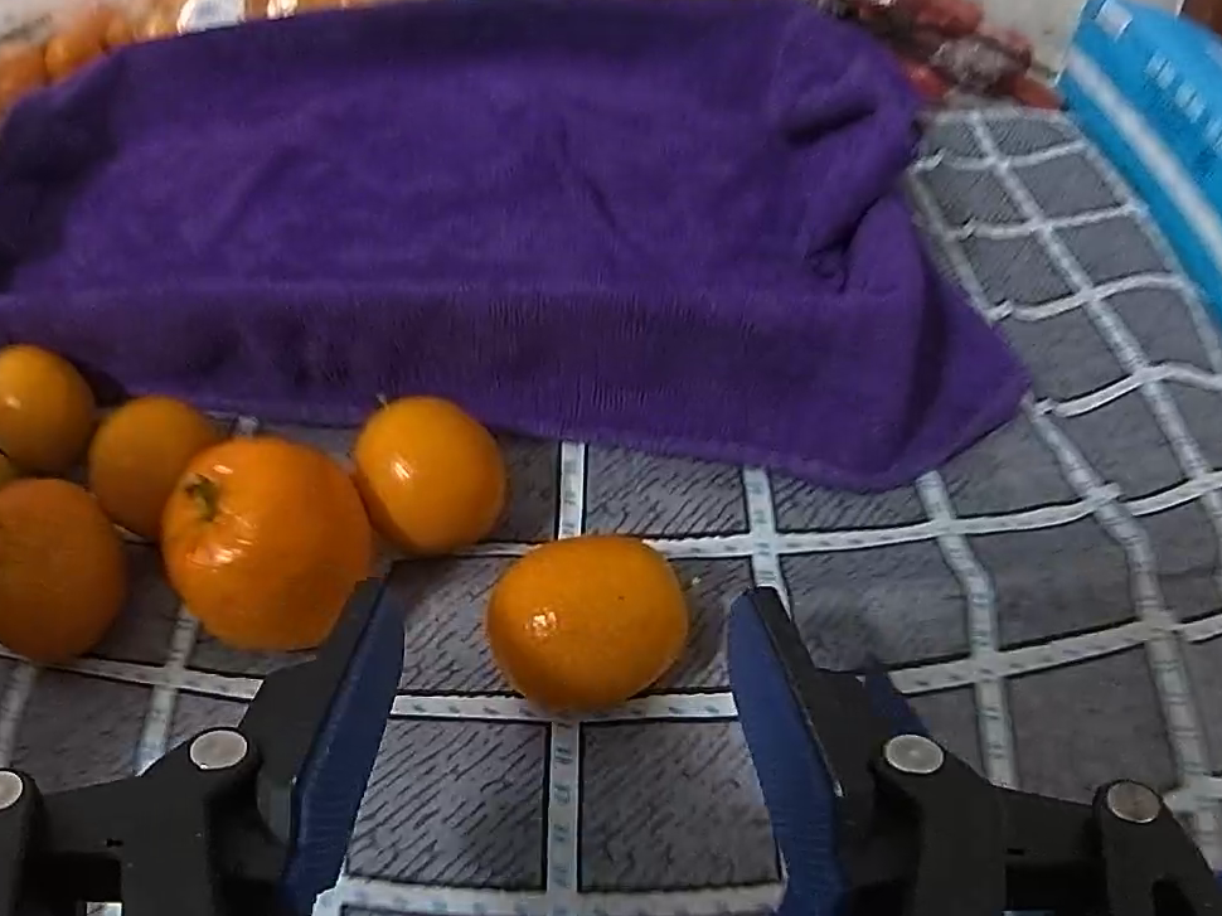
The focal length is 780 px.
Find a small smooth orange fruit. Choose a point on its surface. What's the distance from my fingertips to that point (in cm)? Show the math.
Where the fingertips would meet: pixel (569, 621), depth ≈ 12.9 cm
Small smooth orange fruit: pixel (586, 619), depth ≈ 13.1 cm
Ahead = object depth - fingertip depth = 13.1 - 12.9 = 0.2 cm
Right of the fingertips ≈ 0.3 cm
Down from the fingertips ≈ 0.0 cm
Total distance = √(ahead² + right² + down²) = √(0.2² + 0.3² + 0.0²) = 0.4 cm
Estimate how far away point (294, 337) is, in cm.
17.8
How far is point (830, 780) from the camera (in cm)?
7.3
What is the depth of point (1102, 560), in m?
0.14
